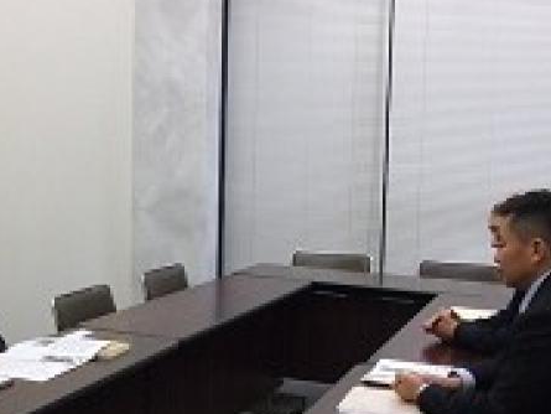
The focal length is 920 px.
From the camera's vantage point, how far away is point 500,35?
5.82 m

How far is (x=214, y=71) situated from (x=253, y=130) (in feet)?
1.57

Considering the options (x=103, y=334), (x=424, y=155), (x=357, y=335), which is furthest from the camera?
(x=424, y=155)

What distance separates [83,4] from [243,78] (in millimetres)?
1246

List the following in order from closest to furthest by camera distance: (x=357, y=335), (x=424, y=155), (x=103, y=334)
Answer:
(x=103, y=334)
(x=357, y=335)
(x=424, y=155)

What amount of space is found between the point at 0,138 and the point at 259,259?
2.08 metres

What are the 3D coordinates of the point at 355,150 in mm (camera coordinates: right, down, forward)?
(522, -366, 6127)

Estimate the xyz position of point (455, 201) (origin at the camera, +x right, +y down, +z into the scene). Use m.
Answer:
(1.12, -0.03, 5.92)

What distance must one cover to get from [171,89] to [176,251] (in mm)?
1038

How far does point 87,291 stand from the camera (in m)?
3.89

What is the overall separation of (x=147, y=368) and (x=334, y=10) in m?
3.55

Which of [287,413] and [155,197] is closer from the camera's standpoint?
[287,413]

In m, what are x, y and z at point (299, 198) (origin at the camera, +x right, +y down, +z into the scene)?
(0.16, -0.05, 6.24)

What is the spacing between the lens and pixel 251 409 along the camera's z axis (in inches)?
190

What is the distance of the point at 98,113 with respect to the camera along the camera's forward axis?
5757mm

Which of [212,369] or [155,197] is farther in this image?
[155,197]

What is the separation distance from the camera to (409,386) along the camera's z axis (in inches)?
101

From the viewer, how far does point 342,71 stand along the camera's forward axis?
6.13 metres

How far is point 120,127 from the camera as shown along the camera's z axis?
594cm

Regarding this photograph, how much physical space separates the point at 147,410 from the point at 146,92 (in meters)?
3.09

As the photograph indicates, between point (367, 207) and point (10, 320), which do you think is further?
point (367, 207)

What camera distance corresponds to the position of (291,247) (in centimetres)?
626

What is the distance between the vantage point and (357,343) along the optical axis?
4659mm
